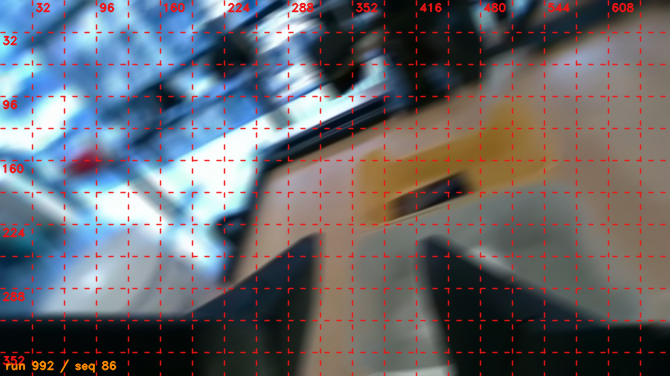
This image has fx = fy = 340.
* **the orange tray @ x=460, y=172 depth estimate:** 44.9cm
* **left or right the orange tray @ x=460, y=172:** Right
